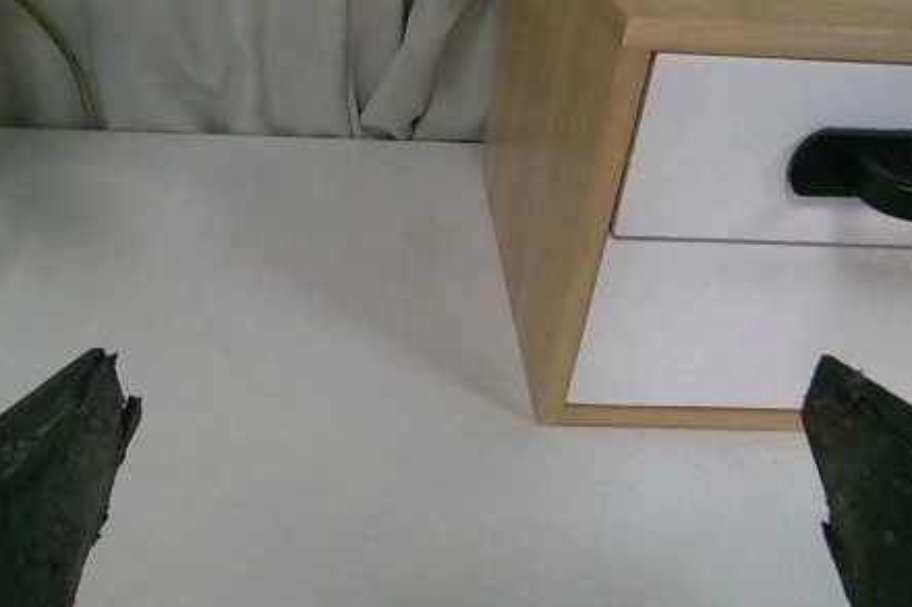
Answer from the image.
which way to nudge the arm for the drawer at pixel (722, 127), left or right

right

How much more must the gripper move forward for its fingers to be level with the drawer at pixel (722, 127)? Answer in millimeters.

209 millimeters

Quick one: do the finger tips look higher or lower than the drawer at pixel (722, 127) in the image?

lower

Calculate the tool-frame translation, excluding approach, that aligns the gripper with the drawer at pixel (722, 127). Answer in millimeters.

120 millimeters to the right / 53 millimeters down

